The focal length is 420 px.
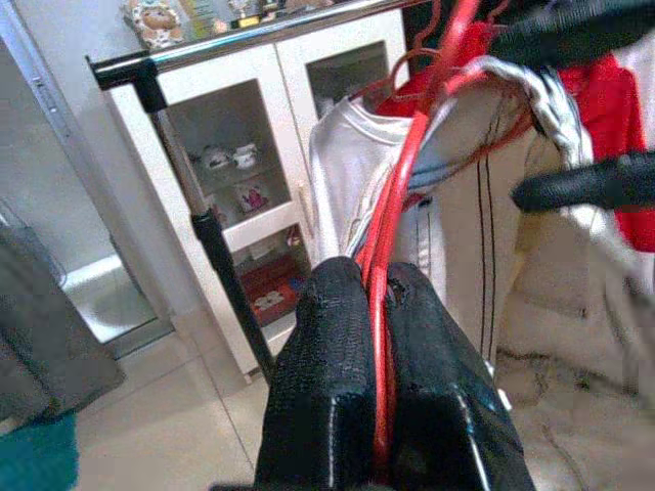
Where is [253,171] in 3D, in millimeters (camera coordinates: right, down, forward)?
(-195, -197, 1054)

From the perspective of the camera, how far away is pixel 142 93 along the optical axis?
0.404 meters

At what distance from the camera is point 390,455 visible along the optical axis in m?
0.062

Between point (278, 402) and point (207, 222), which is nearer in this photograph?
point (278, 402)

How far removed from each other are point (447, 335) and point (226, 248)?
1.594 ft

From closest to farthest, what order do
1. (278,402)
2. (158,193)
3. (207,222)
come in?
1. (278,402)
2. (207,222)
3. (158,193)

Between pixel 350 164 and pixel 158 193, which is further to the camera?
pixel 158 193

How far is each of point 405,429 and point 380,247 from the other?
0.034 metres

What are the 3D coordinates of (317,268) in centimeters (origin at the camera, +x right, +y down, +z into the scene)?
(-0.3, 0.4, 8.2)

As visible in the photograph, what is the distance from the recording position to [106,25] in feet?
3.323

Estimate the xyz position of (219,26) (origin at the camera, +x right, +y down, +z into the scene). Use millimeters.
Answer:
(-282, -567, 1048)

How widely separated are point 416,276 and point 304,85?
97.1cm

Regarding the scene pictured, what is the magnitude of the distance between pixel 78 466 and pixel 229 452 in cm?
40.4

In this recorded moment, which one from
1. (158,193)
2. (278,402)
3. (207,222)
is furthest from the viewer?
(158,193)

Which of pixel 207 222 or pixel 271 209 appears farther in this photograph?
pixel 271 209

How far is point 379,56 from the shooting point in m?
1.065

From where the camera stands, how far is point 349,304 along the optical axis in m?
0.070

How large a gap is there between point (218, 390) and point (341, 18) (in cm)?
103.8

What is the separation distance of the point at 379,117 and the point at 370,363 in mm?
571

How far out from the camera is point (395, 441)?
6.2 centimetres

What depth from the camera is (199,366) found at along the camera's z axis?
1283 mm

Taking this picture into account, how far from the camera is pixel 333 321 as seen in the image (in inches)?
2.64

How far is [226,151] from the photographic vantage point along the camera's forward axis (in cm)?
101.3
